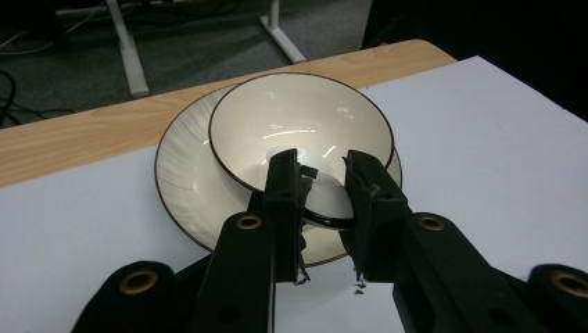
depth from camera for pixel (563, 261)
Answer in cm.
22.6 centimetres
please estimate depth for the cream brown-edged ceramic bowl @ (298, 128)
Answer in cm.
23.5 centimetres
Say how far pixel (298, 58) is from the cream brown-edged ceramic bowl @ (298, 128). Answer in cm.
140.8 centimetres
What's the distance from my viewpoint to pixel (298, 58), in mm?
1542 millimetres
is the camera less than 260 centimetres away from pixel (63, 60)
yes
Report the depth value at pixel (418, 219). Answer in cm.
7.4 centimetres
